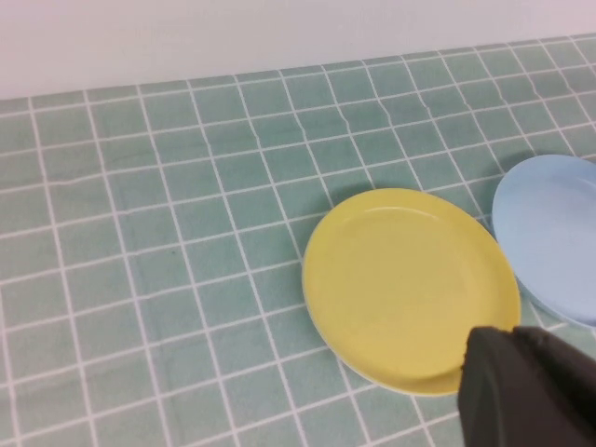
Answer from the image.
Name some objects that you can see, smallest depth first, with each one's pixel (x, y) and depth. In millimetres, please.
1. yellow plate: [396, 282], 520 mm
2. light blue plate: [544, 209], 584 mm

